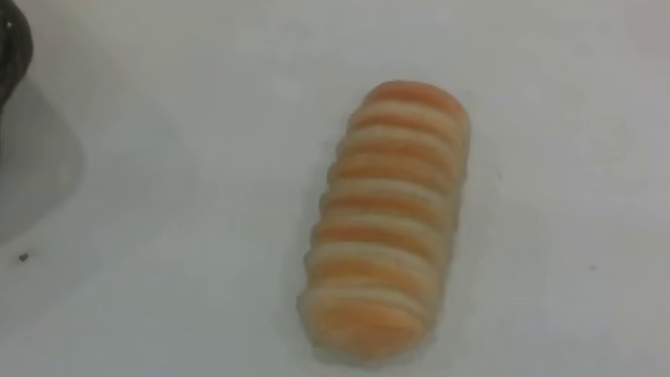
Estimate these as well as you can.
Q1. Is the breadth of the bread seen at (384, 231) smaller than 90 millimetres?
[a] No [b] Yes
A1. b

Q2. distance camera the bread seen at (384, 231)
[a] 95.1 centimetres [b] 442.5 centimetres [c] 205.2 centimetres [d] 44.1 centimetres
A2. d

